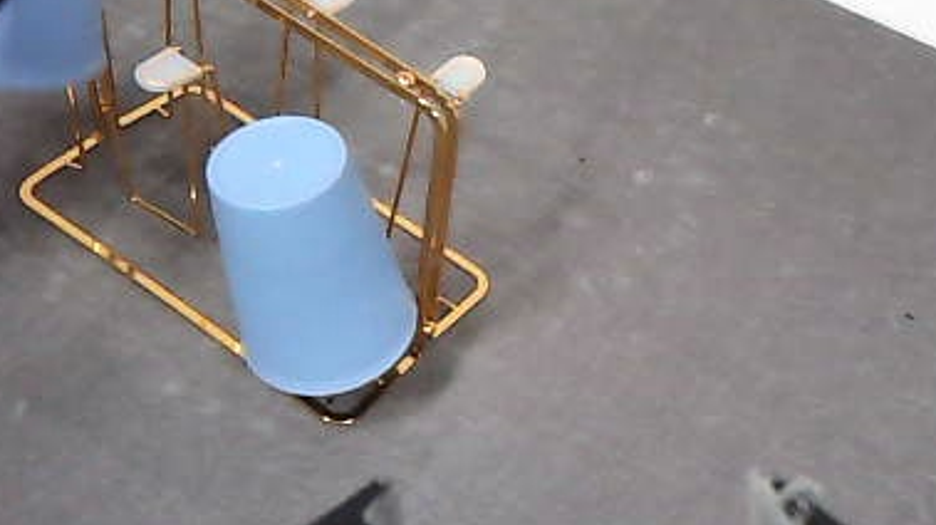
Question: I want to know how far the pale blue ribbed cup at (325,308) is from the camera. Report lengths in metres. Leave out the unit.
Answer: 0.463

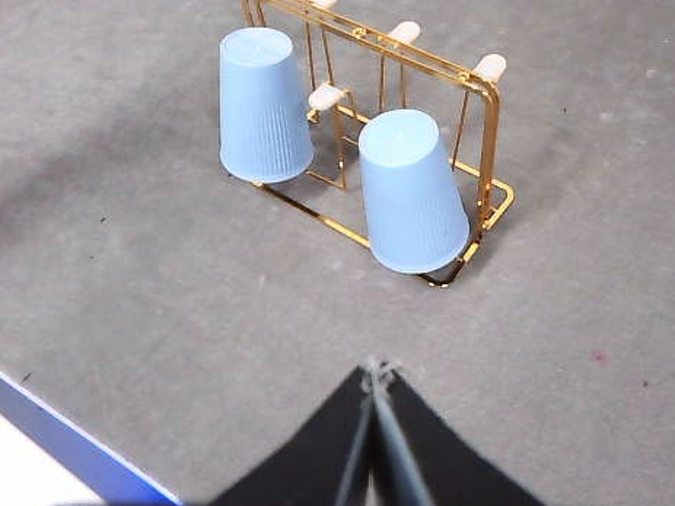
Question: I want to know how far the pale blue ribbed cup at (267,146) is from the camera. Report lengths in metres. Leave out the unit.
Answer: 0.513

